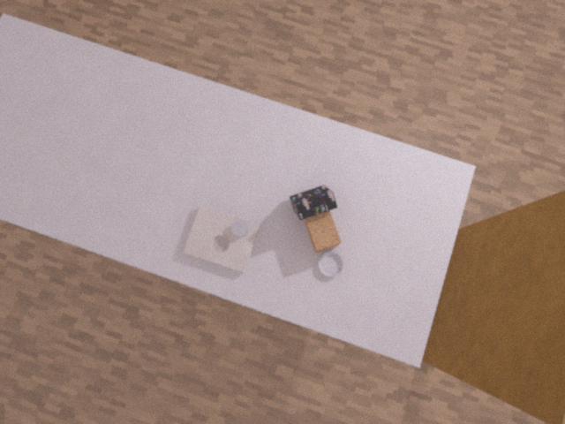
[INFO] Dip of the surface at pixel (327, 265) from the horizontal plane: 1 degree
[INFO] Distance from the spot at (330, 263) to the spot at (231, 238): 10 inches
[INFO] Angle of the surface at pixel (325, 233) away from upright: 90 degrees
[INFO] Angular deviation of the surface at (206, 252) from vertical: 90 degrees
